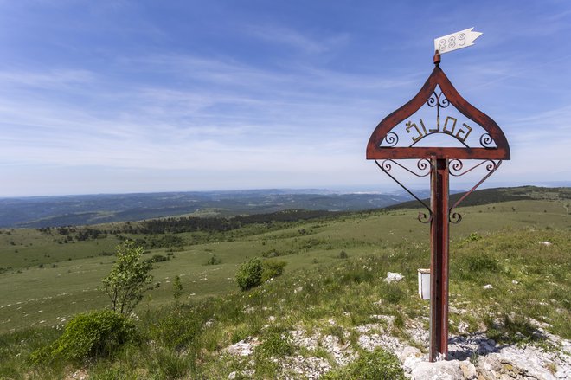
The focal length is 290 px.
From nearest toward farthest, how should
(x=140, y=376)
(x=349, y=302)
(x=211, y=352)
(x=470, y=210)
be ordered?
(x=140, y=376), (x=211, y=352), (x=349, y=302), (x=470, y=210)

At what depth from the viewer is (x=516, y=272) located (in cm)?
1188

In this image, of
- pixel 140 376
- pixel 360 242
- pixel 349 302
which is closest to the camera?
pixel 140 376

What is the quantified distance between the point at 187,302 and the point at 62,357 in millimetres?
13601

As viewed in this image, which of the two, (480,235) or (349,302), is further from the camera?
(480,235)

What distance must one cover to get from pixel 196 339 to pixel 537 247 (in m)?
17.4

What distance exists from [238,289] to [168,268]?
23.5 m

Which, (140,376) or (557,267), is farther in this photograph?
(557,267)

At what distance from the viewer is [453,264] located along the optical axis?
13523mm

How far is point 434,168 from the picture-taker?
6.07 metres

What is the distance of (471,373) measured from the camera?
539cm

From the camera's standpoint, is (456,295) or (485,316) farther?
(456,295)

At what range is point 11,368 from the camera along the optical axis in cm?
697

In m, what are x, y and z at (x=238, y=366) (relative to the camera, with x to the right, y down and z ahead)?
(-1.01, 3.77, 6.15)

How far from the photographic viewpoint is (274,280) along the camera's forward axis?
21.2 metres

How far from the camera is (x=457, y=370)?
5.27 m

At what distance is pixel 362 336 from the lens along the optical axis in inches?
291

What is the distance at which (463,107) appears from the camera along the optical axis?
623 centimetres

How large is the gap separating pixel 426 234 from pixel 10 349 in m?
55.7

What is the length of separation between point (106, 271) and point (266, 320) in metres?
44.4

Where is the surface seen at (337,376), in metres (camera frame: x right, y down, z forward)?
(0.97, 3.47, 5.34)

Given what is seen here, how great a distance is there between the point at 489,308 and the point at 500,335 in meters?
1.69

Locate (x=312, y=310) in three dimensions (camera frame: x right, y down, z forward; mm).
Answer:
(883, 3895, 9320)
